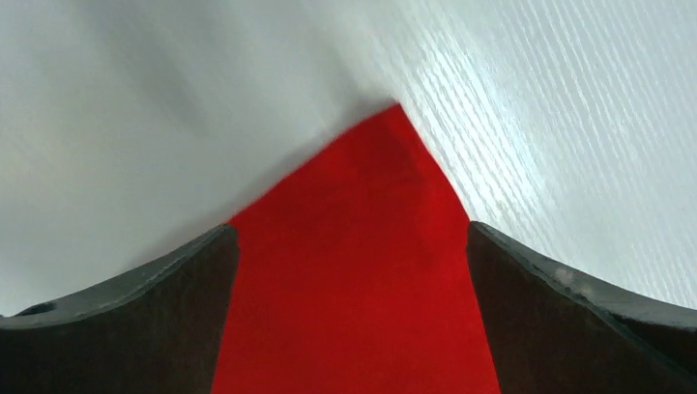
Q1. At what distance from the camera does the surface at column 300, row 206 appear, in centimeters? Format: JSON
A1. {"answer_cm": 18.8}

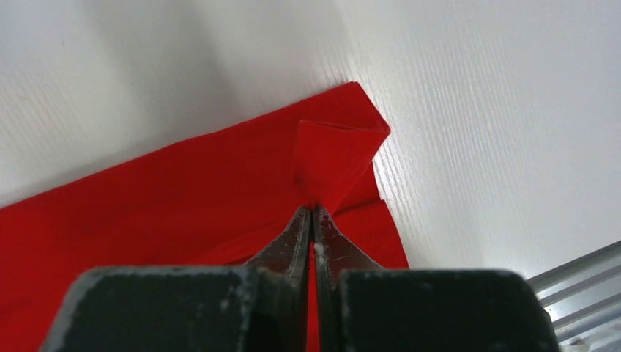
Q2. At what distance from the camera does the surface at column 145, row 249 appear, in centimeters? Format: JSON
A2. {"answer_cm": 23.6}

